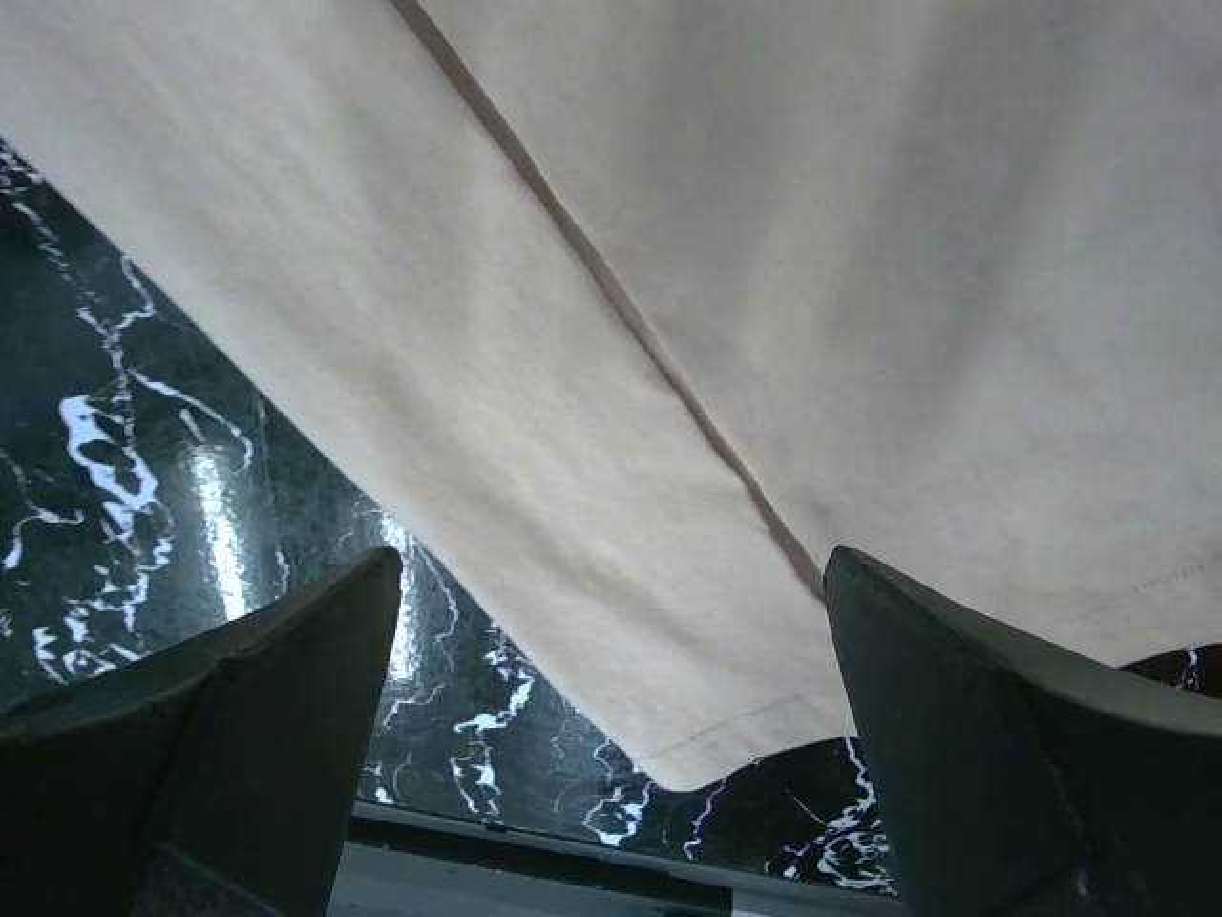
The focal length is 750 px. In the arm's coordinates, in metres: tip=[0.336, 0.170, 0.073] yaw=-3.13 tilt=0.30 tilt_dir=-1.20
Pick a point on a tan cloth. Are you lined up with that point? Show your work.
Tan cloth: pixel (764, 251)
Spot straight below the gripper: (637, 410)
Gap right in the image ≈ 0.030 m
Gap up in the image ≈ 0.045 m
Image right, in the arm's axes = (cos(yaw), sin(yaw)) = (cos(-3.13), sin(-3.13)) = (-1.000, -0.012)
Image up, in the arm's axes = (-sin(yaw), cos(yaw)) = (0.012, -1.000)
Move = gap right · image right + gap up · image up = 0.030 · (-1.000, -0.012) + 0.045 · (0.012, -1.000) = (-0.029, -0.045) m
Target = tip + move = (0.336, 0.170) + (-0.029, -0.045) = (0.307, 0.125) m
Length of the move = √((-0.029)² + (-0.045)²) = 0.054 m
Lined up (within 0.02 m)? 0.054 ≥ 0.02, so no
